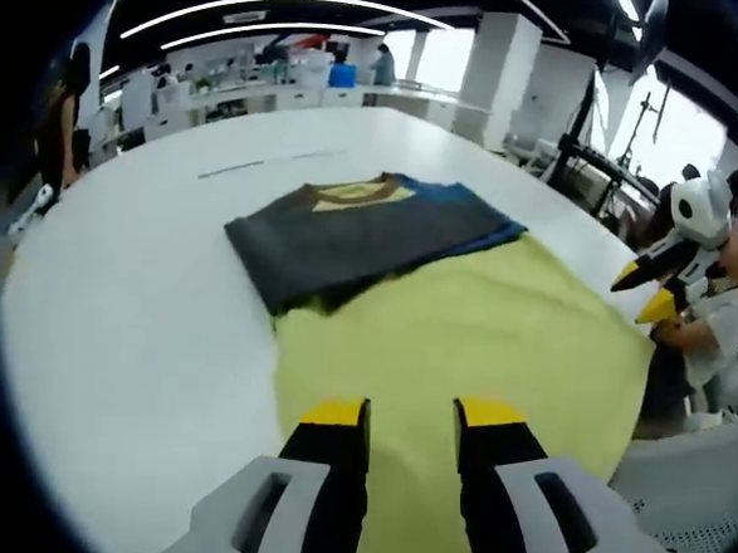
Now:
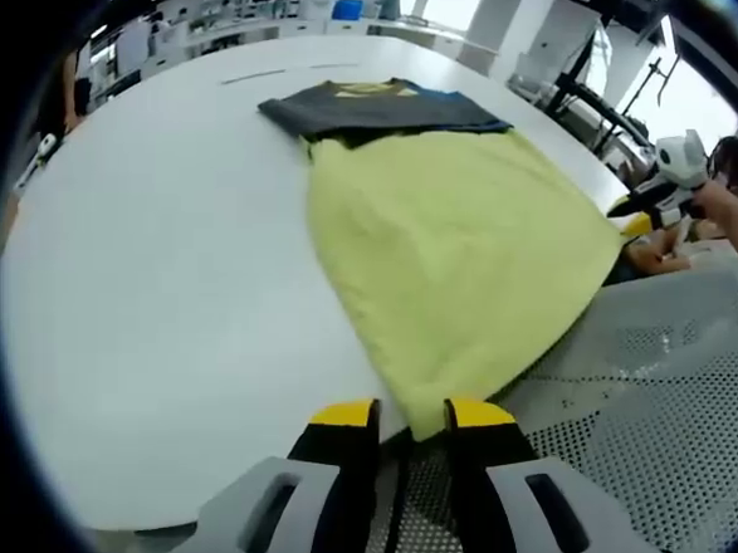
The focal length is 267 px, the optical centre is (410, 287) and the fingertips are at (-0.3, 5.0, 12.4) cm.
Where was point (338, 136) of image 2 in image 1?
[312, 300]
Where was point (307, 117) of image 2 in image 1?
[275, 264]
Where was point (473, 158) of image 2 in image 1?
[483, 301]
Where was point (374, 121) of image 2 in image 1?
[357, 265]
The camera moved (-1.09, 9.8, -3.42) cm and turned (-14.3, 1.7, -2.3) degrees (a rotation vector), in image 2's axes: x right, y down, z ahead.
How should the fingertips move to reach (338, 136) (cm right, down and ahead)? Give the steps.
In image 1: (312, 300)
Lens distortion: too large to triangulate
Estimated depth ~ 21.3 cm
Right of the camera ~ -6.7 cm
Down from the camera ~ -14.1 cm
Offset = (right, down, depth) - fingertips = (-6.7, -14.1, 21.3) - (-0.3, 5.0, 12.4) = (-6.4, -19.1, 8.9) cm
Is that point where the fingertips would close? no
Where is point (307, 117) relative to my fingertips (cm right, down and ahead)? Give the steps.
In image 1: (275, 264)
Lens distortion: too large to triangulate
Estimated depth ~ 21.2 cm
Right of the camera ~ -10.3 cm
Down from the camera ~ -17.0 cm
Offset = (right, down, depth) - fingertips = (-10.3, -17.0, 21.2) - (-0.3, 5.0, 12.4) = (-10.0, -22.0, 8.8) cm
Is that point where the fingertips would close? no
